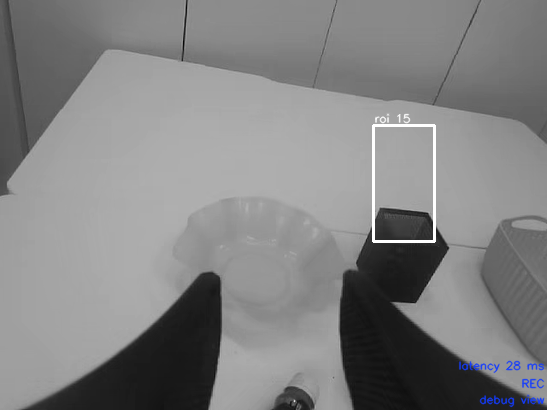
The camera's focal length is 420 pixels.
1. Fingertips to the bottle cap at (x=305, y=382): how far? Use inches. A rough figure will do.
Close to 14 inches.
